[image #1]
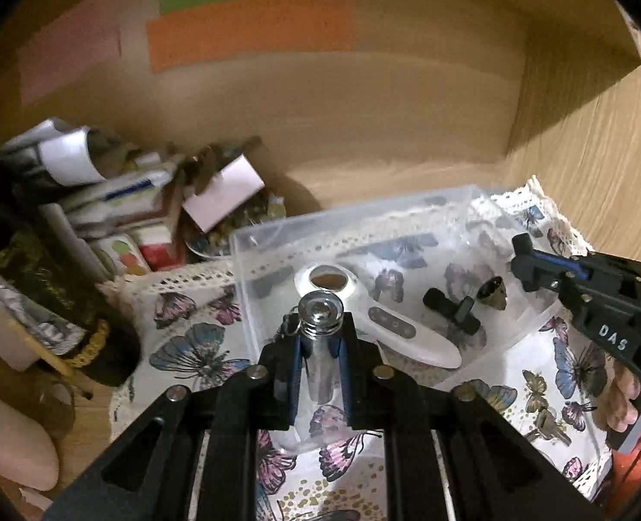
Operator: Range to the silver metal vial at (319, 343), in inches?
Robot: 4.1
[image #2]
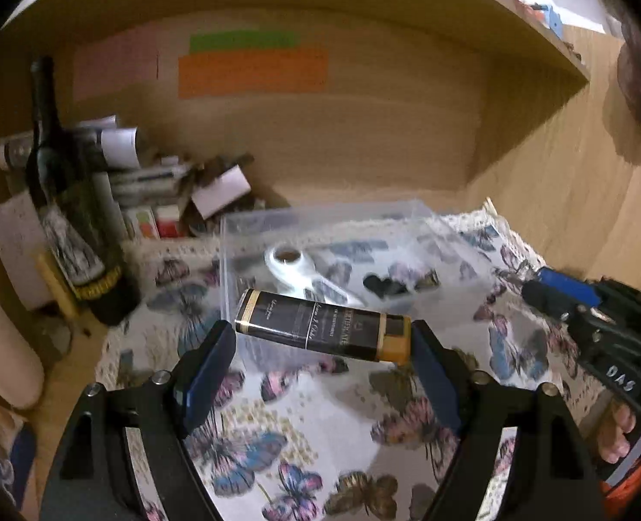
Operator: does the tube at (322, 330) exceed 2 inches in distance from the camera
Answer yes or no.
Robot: Yes
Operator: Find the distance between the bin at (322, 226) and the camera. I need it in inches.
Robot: 13.9
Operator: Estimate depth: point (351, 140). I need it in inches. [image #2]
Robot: 14.8
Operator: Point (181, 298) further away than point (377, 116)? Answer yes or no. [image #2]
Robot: No
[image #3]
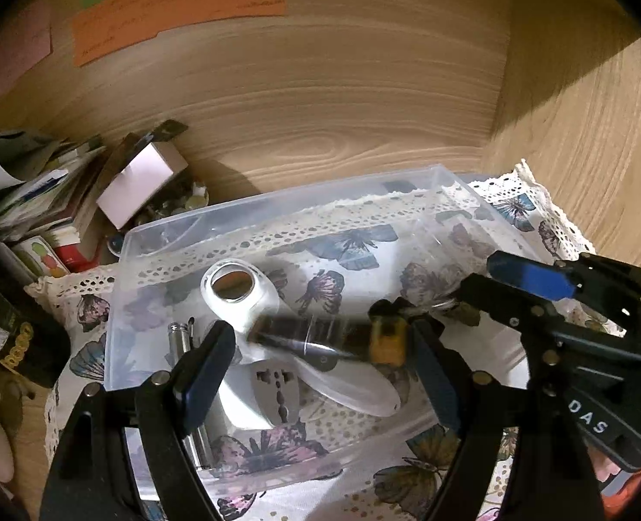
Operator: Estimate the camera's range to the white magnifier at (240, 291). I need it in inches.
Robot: 6.3
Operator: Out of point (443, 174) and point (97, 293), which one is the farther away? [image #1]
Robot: point (443, 174)
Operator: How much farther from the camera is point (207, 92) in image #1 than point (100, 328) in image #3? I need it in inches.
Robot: 1.9
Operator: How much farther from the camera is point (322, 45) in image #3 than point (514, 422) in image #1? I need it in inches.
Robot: 1.9
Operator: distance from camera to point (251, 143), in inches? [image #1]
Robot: 10.3
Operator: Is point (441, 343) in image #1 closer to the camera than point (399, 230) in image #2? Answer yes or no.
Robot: Yes
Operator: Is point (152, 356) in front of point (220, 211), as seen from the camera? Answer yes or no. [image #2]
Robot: Yes
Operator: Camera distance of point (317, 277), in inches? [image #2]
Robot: 11.0
